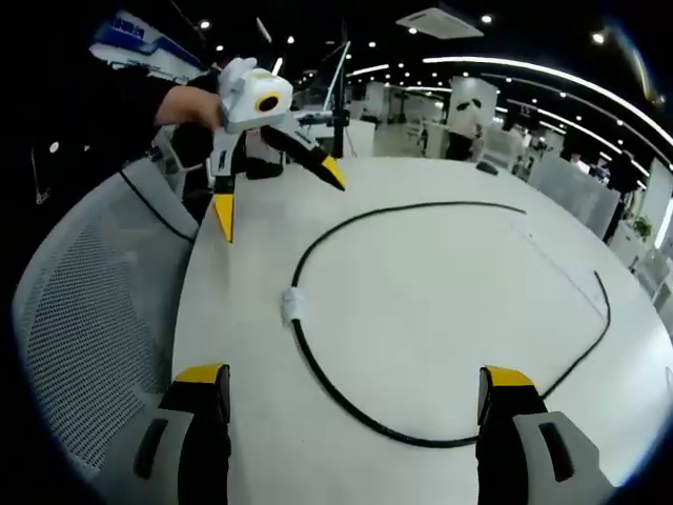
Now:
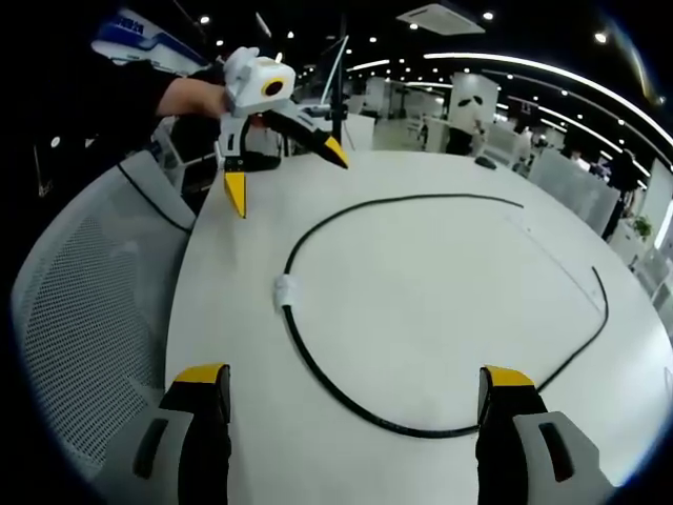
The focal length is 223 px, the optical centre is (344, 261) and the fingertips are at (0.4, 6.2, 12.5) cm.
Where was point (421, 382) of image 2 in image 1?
[424, 391]
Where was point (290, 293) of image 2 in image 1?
[298, 306]
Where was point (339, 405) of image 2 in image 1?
[345, 414]
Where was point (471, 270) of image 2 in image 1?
[474, 279]
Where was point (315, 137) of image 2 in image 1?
[312, 155]
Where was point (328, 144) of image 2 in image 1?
[325, 164]
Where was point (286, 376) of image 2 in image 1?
[295, 387]
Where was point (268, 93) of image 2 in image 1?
[263, 108]
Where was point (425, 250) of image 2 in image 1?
[429, 260]
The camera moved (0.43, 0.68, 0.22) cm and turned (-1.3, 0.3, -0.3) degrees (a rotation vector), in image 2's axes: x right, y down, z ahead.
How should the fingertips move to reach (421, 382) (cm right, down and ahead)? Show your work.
Same point in image 1: (424, 391)
Lens distortion: too large to triangulate
Depth ≈ 14.5 cm
Right of the camera ≈ 5.8 cm
Down from the camera ≈ 9.3 cm
From the fingertips = (right, down, depth) - fingertips = (5.8, 9.3, 14.5) - (0.4, 6.2, 12.5) = (5.4, 3.1, 2.0) cm
Is that point where the fingertips would close? no
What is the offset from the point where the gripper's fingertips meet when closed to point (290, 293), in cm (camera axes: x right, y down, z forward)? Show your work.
Same point in image 1: (298, 306)
Lens distortion: small
With the camera's turn undone = (298, 306) rotated by (1.3, -0.3, 0.3) degrees = (297, 301)
Parallax in y = 301 - 293 = 8 px, too small to triangulate
Depth ≈ 20.4 cm
Right of the camera ≈ -5.1 cm
Down from the camera ≈ 3.1 cm
From the fingertips = (right, down, depth) - fingertips = (-5.1, 3.1, 20.4) - (0.4, 6.2, 12.5) = (-5.5, -3.1, 7.9) cm
Is that point where the fingertips would close? no
